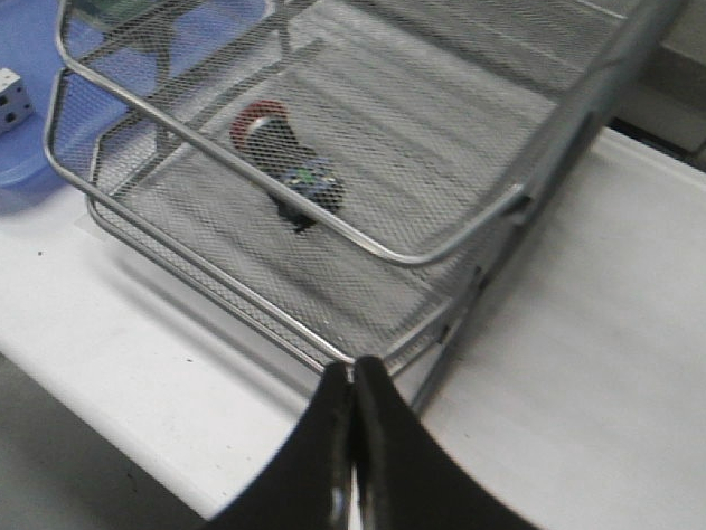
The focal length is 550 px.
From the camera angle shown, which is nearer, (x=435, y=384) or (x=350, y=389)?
(x=350, y=389)

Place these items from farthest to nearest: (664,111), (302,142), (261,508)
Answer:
(664,111)
(302,142)
(261,508)

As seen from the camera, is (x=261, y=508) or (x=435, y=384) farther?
(x=435, y=384)

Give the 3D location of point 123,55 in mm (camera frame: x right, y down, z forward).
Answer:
(-132, -121, 316)

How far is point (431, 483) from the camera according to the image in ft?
0.228

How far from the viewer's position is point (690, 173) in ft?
1.674

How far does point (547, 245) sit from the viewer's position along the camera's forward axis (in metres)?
0.448

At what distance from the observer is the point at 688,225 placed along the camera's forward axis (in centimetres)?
47.5

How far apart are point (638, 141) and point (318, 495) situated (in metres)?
0.559

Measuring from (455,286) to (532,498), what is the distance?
0.527 ft

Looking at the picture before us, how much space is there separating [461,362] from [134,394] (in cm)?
21.4

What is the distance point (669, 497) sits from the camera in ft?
1.133

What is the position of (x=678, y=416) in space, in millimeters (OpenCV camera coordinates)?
(218, 101, 376)

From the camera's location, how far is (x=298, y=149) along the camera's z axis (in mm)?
303

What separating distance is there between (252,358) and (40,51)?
0.382 metres

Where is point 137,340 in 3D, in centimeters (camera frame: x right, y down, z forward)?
(-14.2, 5.0, 36.5)

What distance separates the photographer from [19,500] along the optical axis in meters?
0.982

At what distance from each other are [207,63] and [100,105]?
77 millimetres

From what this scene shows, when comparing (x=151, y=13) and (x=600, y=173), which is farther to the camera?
(x=600, y=173)

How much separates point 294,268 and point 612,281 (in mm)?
247

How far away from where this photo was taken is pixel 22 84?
0.448 meters

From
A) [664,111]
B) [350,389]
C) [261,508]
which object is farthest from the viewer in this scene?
[664,111]

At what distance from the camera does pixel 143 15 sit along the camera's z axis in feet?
1.082
